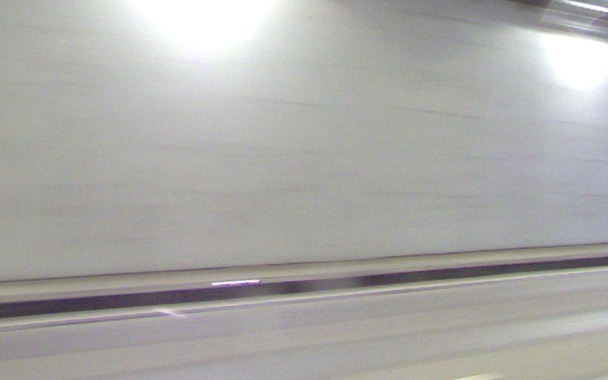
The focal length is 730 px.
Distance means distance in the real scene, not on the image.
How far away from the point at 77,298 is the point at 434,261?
19.4 ft

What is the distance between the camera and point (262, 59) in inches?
407

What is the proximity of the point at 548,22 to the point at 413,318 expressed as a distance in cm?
862

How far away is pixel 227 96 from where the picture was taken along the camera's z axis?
10.0 metres

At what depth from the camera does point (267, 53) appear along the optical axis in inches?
410

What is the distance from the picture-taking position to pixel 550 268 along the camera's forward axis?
12166 millimetres

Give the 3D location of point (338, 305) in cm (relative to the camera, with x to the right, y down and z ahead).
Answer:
(35, 127, 861)

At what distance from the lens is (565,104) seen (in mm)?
14876

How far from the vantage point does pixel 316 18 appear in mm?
10950

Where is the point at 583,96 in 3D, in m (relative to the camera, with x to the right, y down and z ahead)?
(5.37, -1.78, 15.23)

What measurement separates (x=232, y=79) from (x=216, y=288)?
2.83 m

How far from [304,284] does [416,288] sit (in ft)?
5.54

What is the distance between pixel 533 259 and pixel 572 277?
96 centimetres

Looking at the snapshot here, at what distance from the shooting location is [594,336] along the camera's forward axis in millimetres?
7311

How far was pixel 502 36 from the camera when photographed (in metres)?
13.7

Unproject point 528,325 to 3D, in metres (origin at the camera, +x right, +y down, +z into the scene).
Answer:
(2.19, 1.29, 7.76)

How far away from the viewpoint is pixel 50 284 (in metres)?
8.38

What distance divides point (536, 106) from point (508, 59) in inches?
44.1
